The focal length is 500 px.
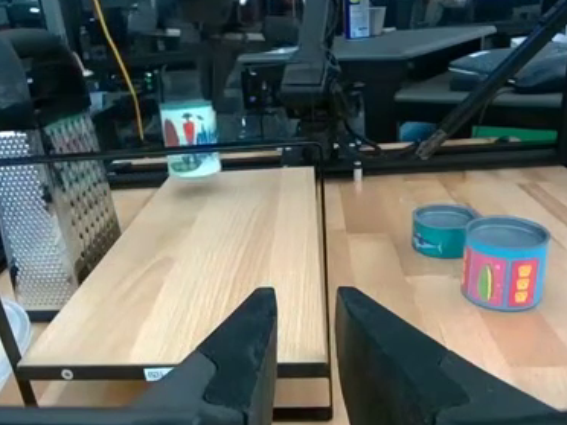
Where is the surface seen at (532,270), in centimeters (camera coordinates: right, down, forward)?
(19.4, 4.6, 39.4)

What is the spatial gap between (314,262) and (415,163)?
0.392 meters

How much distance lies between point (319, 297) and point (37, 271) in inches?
9.74

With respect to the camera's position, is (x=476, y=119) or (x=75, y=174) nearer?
(x=75, y=174)

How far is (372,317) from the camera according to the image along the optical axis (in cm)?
8.8

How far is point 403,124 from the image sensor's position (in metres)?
1.077

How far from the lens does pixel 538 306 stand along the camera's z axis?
415 mm

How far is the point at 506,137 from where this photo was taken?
34.66 inches

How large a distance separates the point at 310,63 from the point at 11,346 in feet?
1.389

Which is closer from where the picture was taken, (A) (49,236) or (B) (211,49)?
(A) (49,236)

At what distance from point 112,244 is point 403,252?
0.304 metres

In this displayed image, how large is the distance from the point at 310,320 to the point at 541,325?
0.614 ft

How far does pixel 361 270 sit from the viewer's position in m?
0.491

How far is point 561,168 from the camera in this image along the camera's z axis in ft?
2.418

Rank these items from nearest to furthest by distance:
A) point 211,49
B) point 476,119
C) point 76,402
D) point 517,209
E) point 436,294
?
point 76,402 → point 436,294 → point 211,49 → point 517,209 → point 476,119

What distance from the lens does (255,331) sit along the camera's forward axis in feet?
0.266

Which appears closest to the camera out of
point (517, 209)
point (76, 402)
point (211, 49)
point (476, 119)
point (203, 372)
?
point (203, 372)

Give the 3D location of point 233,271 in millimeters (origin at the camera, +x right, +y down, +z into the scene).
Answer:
(-43, 51, 424)

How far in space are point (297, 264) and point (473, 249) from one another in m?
0.145

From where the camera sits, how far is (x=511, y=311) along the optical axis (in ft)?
1.345

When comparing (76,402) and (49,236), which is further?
(49,236)

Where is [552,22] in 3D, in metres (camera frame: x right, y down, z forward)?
(0.367, -0.260, 0.694)

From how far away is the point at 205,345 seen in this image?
7.6 cm
